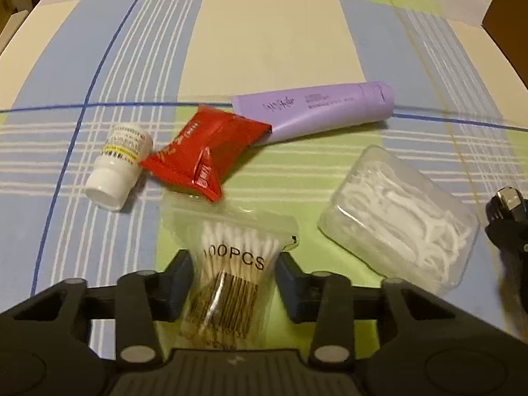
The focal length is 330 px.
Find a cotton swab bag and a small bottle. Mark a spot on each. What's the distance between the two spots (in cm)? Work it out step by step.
Cotton swab bag: pixel (233, 253), depth ≈ 14.3 cm
Small bottle: pixel (120, 164), depth ≈ 17.5 cm
Gap across the image ≈ 7.4 cm
Depth gap = 17.5 − 14.3 = 3.2 cm
Total distance = √(gap across the image² + depth gap²) = √(7.4² + 3.2²) = 8.1 cm
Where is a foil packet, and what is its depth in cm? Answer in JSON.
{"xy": [209, 155], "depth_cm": 17.7}
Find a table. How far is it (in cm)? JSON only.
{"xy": [267, 45], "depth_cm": 26.2}
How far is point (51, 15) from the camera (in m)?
0.294
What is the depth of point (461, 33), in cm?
30.1
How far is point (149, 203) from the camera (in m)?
0.189
